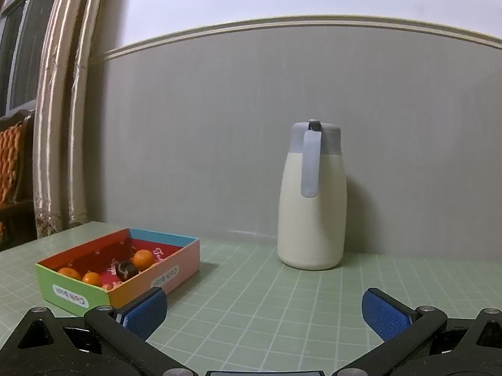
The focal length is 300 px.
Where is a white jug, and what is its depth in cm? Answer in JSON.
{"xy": [313, 199], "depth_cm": 50.4}
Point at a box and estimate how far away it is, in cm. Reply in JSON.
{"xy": [78, 292], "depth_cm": 30.9}
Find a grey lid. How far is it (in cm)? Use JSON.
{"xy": [330, 133], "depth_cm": 50.2}
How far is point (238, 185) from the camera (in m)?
0.72
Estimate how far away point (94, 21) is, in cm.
69.6
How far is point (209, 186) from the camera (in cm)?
73.9
